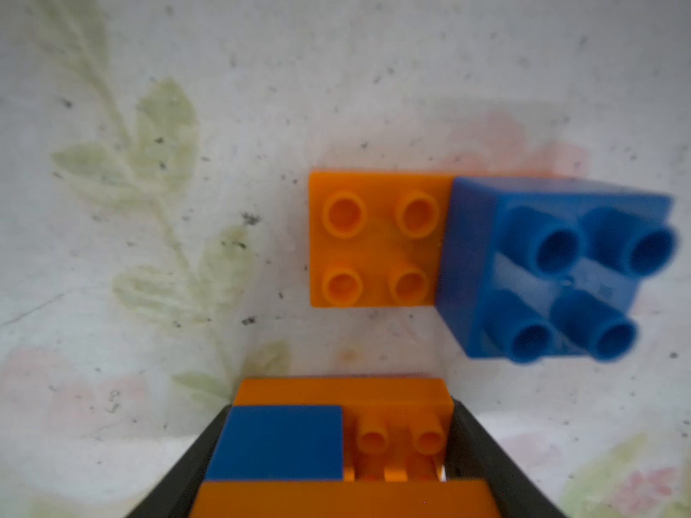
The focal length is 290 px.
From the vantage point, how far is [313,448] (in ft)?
0.236

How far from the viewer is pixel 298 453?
7.1 centimetres

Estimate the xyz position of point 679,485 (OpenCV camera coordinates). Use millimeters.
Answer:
(145, 92, 131)

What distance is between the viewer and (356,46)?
0.207 ft

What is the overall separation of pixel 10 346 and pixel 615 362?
191 millimetres

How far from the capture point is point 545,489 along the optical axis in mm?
125

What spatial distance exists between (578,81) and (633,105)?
17 mm

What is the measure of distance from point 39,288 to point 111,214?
30mm

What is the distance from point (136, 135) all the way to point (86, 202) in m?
0.021

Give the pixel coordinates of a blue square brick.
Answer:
[556,270]

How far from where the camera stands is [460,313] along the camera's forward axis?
0.062 m

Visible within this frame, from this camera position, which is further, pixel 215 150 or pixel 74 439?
pixel 74 439

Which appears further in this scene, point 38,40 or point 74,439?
point 74,439

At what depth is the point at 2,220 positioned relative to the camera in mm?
70

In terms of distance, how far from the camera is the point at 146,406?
0.305ft

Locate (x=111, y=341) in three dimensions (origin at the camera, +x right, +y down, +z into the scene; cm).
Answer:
(-6.9, 2.3, 8.4)

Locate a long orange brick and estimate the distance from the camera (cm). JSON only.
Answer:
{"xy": [376, 239], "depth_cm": 6.8}

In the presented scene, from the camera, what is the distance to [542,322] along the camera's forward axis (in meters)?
0.052
